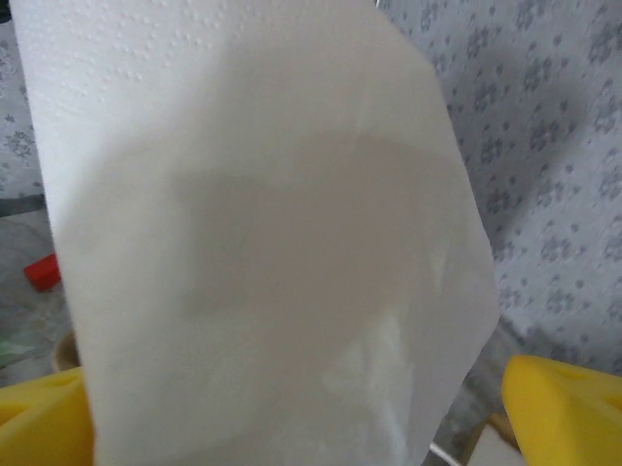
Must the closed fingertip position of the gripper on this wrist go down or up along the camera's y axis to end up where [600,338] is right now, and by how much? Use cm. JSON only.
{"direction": "down", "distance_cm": 11.9}

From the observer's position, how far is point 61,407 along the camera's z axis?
0.07 meters

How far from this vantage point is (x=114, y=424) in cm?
7.0

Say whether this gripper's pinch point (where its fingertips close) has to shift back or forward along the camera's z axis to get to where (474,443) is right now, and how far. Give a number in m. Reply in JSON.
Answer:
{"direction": "forward", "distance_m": 0.369}

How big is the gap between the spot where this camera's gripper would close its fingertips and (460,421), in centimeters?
53.2

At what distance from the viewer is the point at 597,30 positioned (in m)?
0.47

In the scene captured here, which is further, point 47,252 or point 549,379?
point 47,252

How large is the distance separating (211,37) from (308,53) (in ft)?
0.06

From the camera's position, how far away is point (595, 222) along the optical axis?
52.4cm

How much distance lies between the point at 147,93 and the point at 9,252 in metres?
0.68

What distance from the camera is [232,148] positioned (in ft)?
0.24

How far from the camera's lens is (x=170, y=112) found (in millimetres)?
69

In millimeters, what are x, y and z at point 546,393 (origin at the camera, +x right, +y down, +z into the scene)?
(49, 33, 78)

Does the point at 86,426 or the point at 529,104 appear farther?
the point at 529,104

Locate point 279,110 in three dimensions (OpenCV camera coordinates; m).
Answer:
(-0.006, -0.024, 0.075)

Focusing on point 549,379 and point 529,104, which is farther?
point 529,104

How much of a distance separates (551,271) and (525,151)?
192 millimetres

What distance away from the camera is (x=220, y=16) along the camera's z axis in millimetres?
69

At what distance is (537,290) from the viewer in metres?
0.62

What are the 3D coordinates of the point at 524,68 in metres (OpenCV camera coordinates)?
(0.312, -0.243, 0.553)

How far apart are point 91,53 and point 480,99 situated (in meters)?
0.67

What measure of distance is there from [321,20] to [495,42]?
0.63m

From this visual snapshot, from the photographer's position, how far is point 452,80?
0.66 m

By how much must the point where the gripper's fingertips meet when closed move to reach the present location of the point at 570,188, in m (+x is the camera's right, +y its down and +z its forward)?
(0.370, -0.100, 0.446)

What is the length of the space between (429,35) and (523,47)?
0.18m
